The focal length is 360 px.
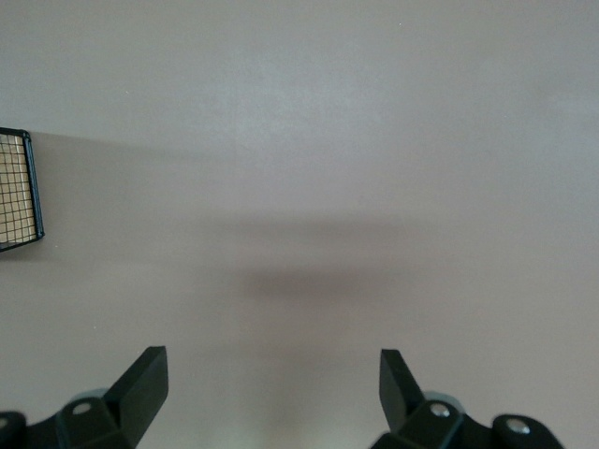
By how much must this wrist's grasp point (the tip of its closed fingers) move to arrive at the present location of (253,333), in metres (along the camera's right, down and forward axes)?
(-0.067, 0.112, 0.413)

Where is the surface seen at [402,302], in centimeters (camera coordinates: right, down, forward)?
(16.0, 12.1, 57.2)

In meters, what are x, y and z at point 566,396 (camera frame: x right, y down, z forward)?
(0.449, 0.289, 0.609)

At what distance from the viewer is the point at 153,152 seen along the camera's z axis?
52.1cm

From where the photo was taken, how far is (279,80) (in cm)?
50.7

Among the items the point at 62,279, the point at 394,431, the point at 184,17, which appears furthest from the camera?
the point at 62,279

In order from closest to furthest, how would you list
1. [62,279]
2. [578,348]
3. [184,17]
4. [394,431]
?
[394,431]
[184,17]
[62,279]
[578,348]

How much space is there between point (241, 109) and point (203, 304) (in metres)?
0.300

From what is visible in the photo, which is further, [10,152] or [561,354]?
[561,354]

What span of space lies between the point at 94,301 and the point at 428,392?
0.561m

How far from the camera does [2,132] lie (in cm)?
47.7

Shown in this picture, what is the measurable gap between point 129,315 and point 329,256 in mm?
329

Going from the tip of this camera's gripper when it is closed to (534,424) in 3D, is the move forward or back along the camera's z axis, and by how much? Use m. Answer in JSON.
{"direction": "back", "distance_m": 0.069}

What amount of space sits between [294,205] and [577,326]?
50.2cm

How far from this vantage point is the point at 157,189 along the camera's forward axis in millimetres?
532

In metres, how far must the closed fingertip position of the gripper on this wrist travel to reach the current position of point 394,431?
0.084

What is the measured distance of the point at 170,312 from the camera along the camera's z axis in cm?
56.8

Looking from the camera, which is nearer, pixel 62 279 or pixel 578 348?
pixel 62 279

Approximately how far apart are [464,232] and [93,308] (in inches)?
23.20

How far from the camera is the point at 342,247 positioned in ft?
1.814

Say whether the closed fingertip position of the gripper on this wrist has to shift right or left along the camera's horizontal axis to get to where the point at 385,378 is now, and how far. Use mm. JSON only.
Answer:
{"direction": "right", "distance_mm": 43}

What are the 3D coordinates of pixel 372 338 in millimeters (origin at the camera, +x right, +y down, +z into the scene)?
(114, 181, 582)

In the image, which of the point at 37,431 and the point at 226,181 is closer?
the point at 37,431

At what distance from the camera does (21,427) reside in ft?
0.321

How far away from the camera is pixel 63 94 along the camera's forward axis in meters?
0.505

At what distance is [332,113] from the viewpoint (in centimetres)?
51.6

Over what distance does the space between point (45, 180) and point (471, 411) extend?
772mm
